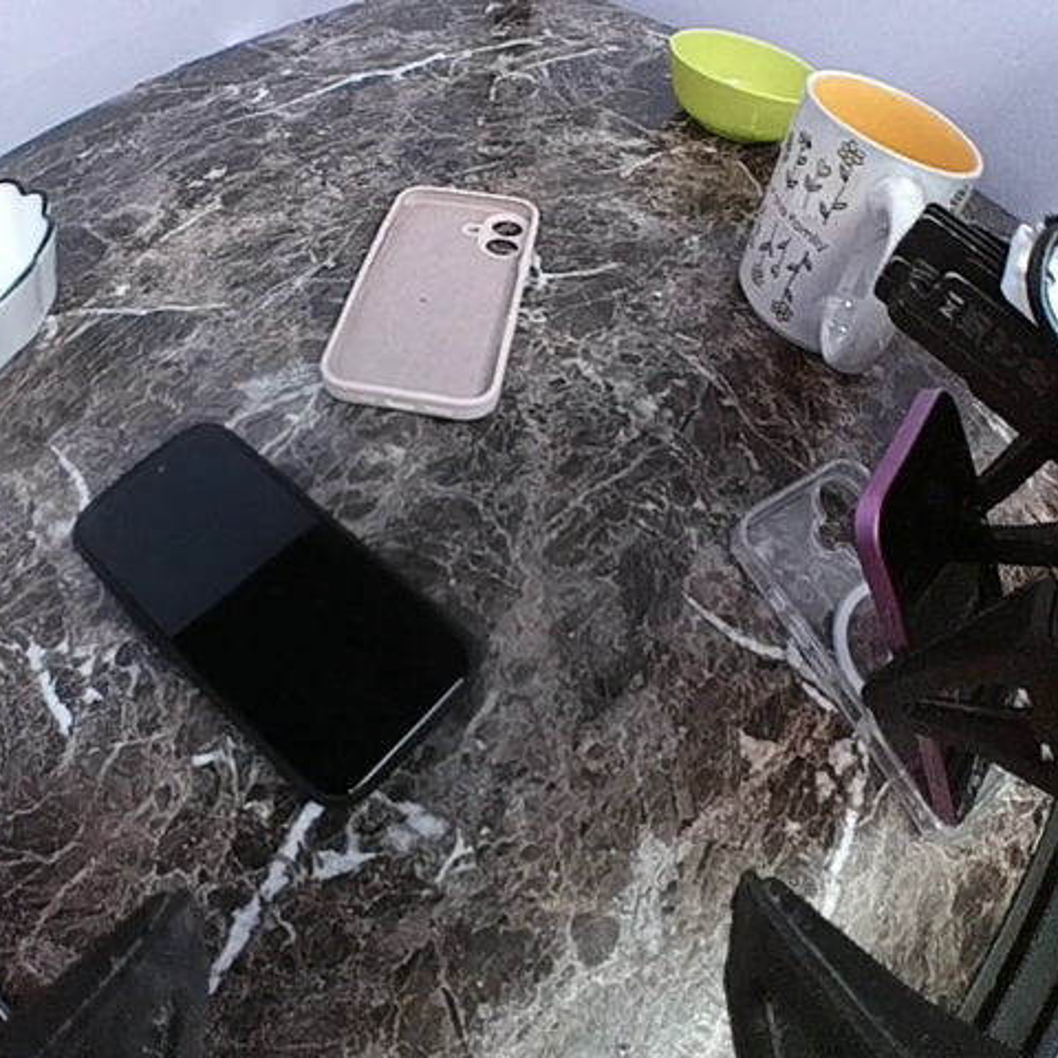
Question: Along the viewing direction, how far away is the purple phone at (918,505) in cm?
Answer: Around 18.7 cm.

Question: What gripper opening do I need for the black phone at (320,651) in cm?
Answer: Around 7.4 cm.

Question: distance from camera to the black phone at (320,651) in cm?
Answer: Around 24.2 cm.

